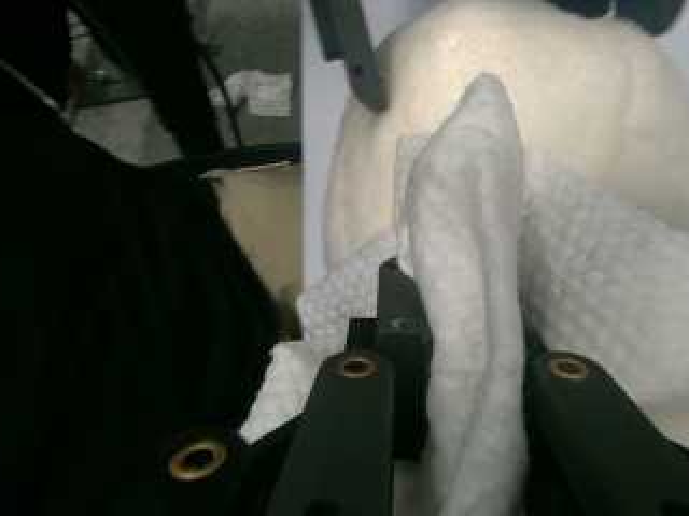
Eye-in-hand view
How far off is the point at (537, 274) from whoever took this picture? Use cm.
9.9
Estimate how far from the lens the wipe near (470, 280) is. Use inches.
3.2
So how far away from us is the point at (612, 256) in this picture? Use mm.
91
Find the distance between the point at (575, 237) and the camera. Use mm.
96
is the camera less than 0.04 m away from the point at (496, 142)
Nope
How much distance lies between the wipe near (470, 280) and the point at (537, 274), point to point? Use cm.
2.7
